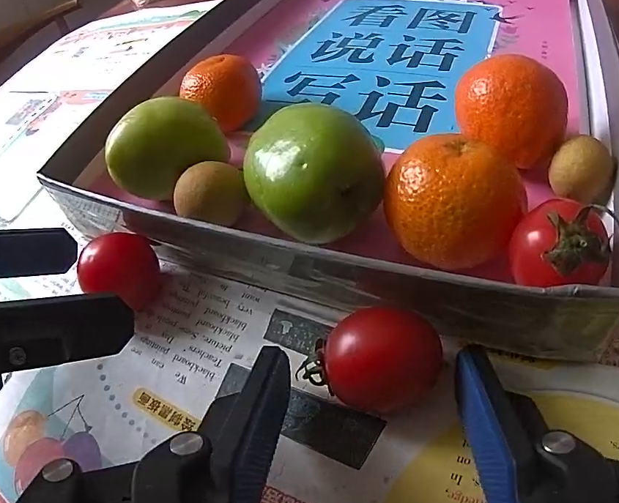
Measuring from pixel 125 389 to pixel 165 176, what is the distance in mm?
79

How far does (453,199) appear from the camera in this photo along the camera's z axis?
0.112 meters

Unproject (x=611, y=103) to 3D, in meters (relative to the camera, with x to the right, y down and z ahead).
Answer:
(0.118, -0.060, 0.143)

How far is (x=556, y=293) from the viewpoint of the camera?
0.090 m

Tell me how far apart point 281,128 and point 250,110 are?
0.070 metres

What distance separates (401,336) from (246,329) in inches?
2.37

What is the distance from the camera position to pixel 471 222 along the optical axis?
0.112 meters

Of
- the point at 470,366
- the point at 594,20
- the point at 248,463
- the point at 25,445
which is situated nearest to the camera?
the point at 248,463

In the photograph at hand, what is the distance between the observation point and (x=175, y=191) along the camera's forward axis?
15.7 cm

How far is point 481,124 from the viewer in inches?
5.55

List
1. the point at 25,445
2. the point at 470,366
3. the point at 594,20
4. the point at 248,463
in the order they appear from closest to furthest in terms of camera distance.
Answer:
the point at 248,463, the point at 470,366, the point at 25,445, the point at 594,20

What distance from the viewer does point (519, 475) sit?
0.219 ft

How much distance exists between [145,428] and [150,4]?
469 millimetres

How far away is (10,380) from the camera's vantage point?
0.512 ft

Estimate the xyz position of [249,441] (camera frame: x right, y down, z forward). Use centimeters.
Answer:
(-1.3, 3.8, 8.4)

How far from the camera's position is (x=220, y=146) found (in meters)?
0.171

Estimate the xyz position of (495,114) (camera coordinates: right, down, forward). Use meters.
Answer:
(0.061, -0.046, 0.136)

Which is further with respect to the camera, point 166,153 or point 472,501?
point 166,153

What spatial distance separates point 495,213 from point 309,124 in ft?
0.197

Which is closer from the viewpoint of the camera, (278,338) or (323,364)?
(323,364)

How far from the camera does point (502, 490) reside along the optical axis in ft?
0.228

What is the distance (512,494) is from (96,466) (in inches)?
5.03

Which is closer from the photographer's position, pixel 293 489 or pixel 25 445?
pixel 293 489
